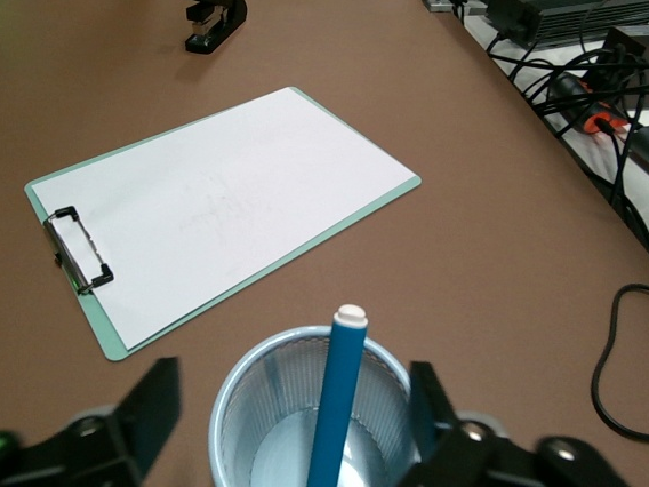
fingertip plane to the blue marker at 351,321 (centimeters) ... 2.8
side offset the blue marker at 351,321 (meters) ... 0.021 to the right
